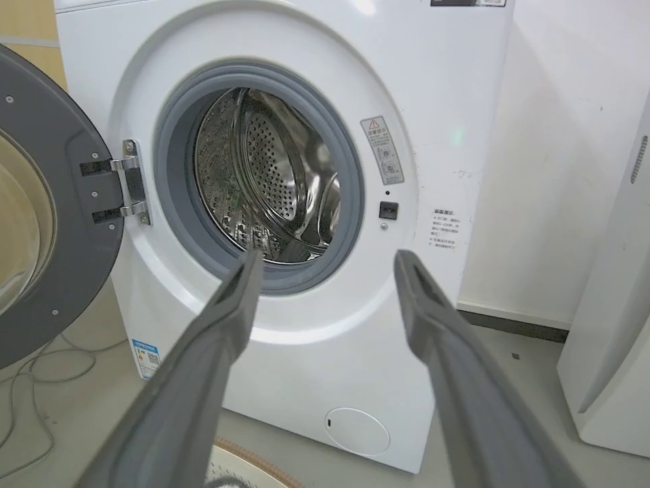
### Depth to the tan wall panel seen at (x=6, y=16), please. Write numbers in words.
Seventy-nine centimetres.

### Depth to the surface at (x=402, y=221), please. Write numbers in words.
Forty-one centimetres.

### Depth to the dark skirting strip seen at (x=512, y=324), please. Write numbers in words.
Ninety-two centimetres.

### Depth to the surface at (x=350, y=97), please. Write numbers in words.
Thirty-eight centimetres.

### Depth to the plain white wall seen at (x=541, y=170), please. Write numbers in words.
Seventy-seven centimetres.

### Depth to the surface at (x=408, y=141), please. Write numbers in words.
Thirty-seven centimetres.

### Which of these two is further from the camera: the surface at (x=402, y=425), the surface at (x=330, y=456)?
The surface at (x=330, y=456).

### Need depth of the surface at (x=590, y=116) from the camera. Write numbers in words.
Seventy centimetres.

